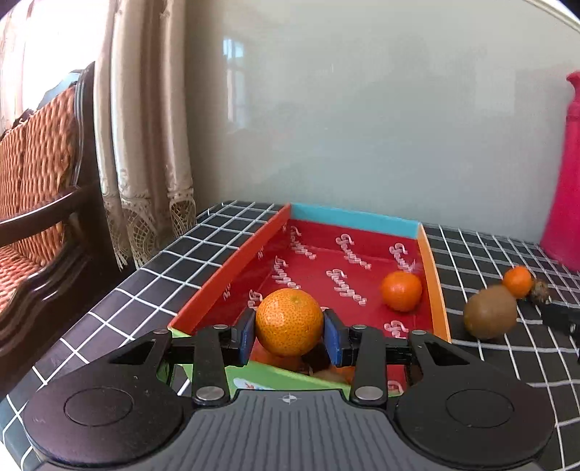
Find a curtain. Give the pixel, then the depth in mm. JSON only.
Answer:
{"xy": [145, 145], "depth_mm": 471}

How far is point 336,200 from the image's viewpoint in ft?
1.74

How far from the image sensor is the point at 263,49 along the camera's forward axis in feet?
1.41

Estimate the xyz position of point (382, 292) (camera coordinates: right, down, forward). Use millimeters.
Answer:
(89, 41, 250)

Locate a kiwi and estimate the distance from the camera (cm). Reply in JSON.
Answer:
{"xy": [489, 311], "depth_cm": 19.3}

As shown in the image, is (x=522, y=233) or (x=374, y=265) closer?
(x=374, y=265)

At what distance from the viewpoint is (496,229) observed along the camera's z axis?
0.44m

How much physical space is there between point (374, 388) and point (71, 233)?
2.429 feet

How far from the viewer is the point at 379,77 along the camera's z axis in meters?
0.40

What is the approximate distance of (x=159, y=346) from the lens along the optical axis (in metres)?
0.08

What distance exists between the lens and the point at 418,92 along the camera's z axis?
38.9 cm

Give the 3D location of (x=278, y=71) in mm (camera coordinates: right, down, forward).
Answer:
(-23, -346, 446)

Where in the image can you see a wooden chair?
(40, 174)

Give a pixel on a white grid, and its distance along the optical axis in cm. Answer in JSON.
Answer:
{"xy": [224, 232], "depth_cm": 41.1}

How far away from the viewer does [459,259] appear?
345mm

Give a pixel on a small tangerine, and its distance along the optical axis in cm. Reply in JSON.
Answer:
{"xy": [517, 280], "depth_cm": 24.1}

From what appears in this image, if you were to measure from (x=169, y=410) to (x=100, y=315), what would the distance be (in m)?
0.25

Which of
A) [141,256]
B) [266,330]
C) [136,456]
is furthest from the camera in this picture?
[141,256]

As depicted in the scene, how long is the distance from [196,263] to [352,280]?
0.19 metres

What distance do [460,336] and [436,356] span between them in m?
0.18

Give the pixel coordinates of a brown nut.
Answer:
(539,289)

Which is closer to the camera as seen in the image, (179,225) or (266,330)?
(266,330)

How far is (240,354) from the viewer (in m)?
0.10
